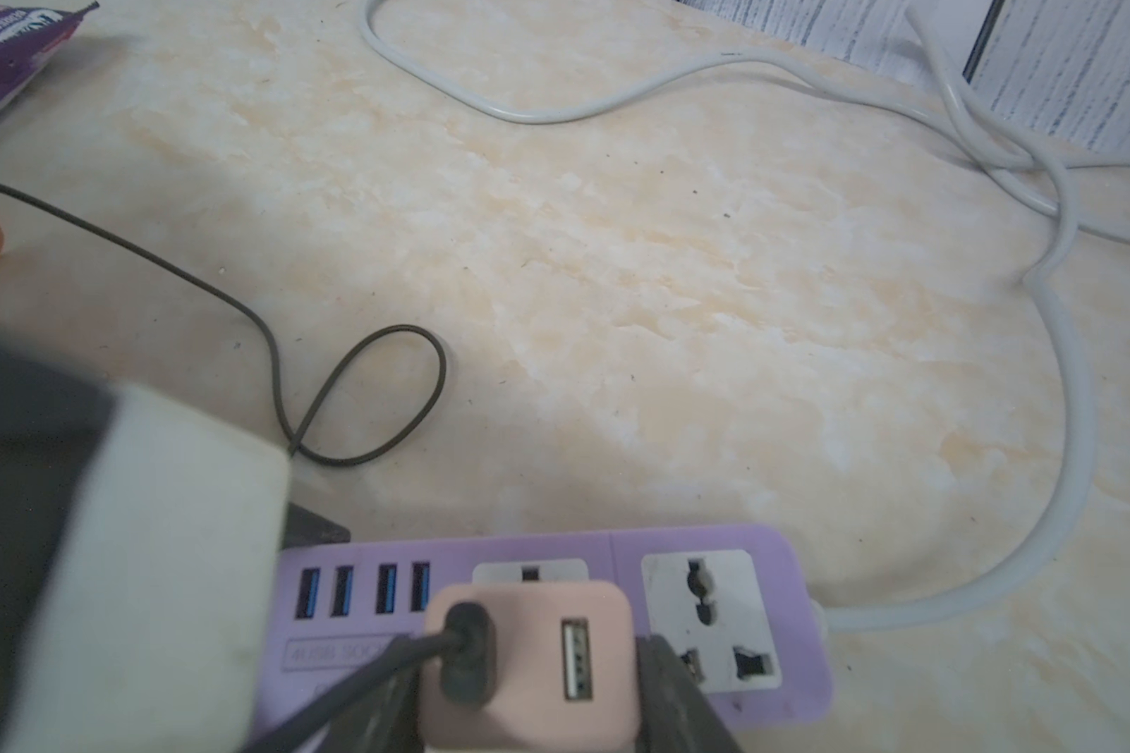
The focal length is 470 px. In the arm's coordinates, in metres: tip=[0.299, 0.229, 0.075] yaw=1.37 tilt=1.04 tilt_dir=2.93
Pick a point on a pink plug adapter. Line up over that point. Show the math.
Pink plug adapter: pixel (564, 699)
Spot straight below the gripper: (530, 634)
Offset right in the picture ≈ 0.005 m
Offset up in the picture ≈ -0.010 m
Picture right, in the arm's axes = (cos(yaw), sin(yaw)) = (cos(1.37), sin(1.37)) = (0.199, 0.980)
Picture up, in the arm's axes = (-sin(yaw), cos(yaw)) = (-0.980, 0.199)
Move = offset right × picture right + offset up × picture up = 0.005 × (0.199, 0.980) + (-0.010) × (-0.980, 0.199) = (0.011, 0.003) m
New position = tip + move = (0.299, 0.229) + (0.011, 0.003) = (0.310, 0.232) m
Length of the move = √(0.011² + 0.003²) = 0.011 m
Lined up before the move (within 0.02 m)? 0.011 < 0.02, so yes
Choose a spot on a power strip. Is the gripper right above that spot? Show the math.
Power strip: pixel (714, 589)
Spot straight below the gripper: (530, 634)
Offset right in the picture ≈ 0.050 m
Offset up in the picture ≈ 0.013 m
Picture right, in the arm's axes = (cos(yaw), sin(yaw)) = (cos(1.37), sin(1.37)) = (0.199, 0.980)
Picture up, in the arm's axes = (-sin(yaw), cos(yaw)) = (-0.980, 0.199)
Move = offset right × picture right + offset up × picture up = 0.050 × (0.199, 0.980) + 0.013 × (-0.980, 0.199) = (-0.003, 0.052) m
New position = tip + move = (0.299, 0.229) + (-0.003, 0.052) = (0.296, 0.281) m
Length of the move = √((-0.003)² + 0.052²) = 0.052 m
Lined up (within 0.02 m)? 0.052 ≥ 0.02, so no
